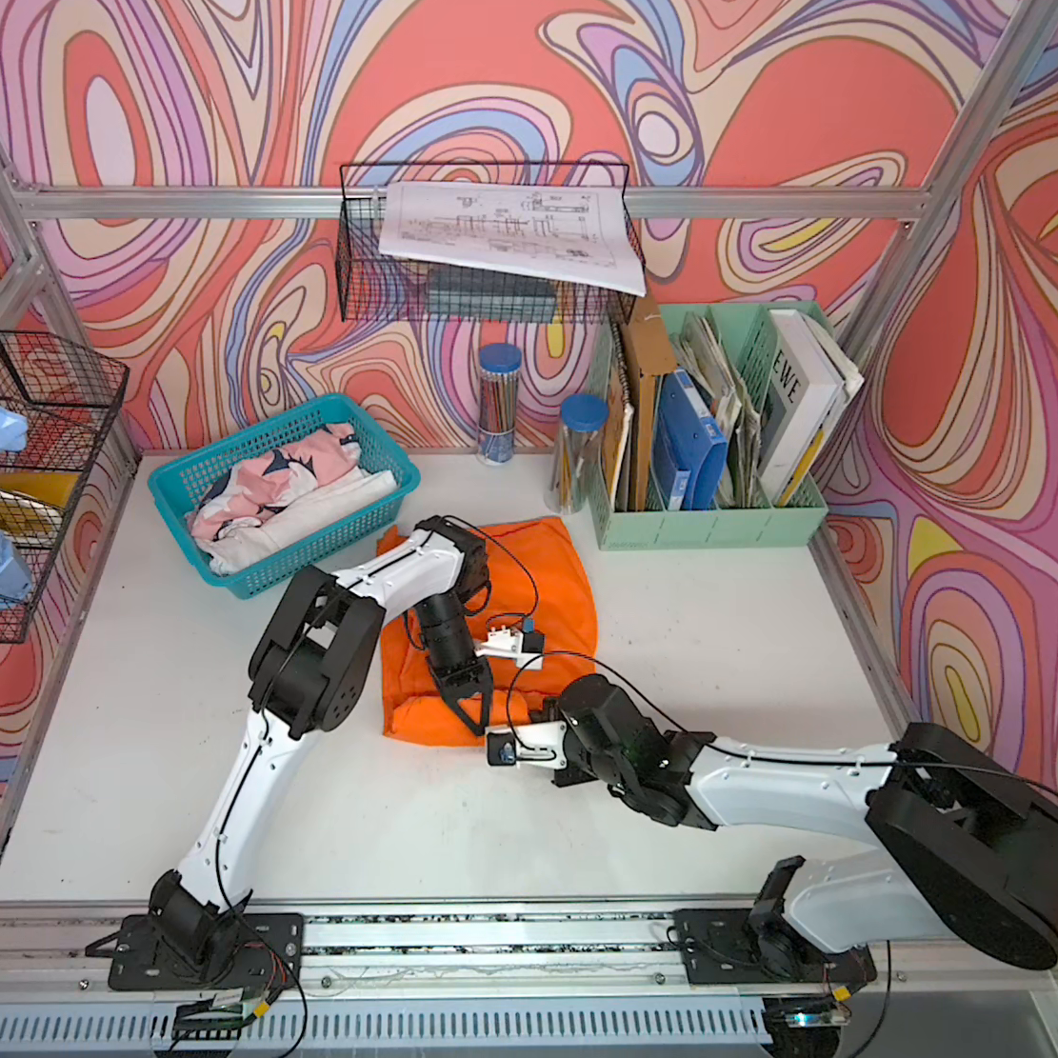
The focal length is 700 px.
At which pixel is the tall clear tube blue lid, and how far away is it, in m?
(498, 363), 1.093 m
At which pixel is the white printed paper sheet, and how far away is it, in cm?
(558, 233), 84.6 cm
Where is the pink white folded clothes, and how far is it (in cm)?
(322, 473), 113.9 cm
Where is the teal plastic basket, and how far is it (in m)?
(273, 501), 1.110 m
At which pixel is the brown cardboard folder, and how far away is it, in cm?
(648, 337), 90.3 cm
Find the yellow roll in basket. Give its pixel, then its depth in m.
(23, 506), 0.715 m
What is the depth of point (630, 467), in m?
0.972
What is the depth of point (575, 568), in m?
1.034
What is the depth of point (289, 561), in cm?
101.2
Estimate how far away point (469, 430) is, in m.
1.240
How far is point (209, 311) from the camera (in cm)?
105.6
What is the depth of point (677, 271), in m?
1.017
